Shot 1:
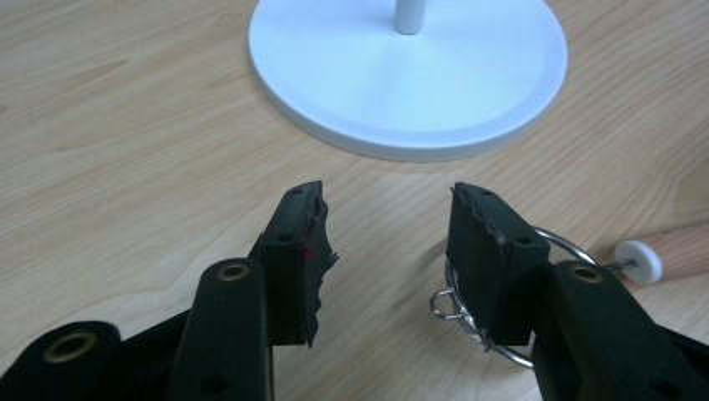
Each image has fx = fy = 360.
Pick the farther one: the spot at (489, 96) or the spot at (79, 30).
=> The spot at (79, 30).
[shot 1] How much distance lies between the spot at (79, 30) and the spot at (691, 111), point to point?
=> About 40.9 centimetres.
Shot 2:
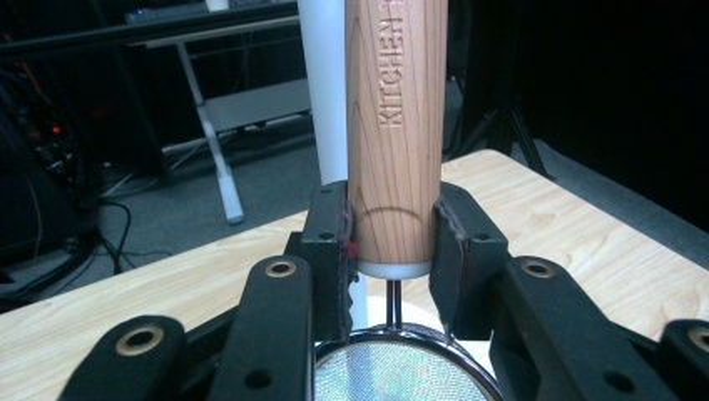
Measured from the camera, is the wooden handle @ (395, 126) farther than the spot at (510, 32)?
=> No.
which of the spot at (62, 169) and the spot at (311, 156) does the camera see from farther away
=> The spot at (311, 156).
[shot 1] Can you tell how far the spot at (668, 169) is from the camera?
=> About 20.4 centimetres.
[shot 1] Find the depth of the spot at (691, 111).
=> About 22.7 centimetres.
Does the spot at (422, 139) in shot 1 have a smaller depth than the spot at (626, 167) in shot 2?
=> Yes.
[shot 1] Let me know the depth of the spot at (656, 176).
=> About 20.2 centimetres.
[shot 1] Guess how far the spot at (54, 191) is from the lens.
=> About 18.9 centimetres.
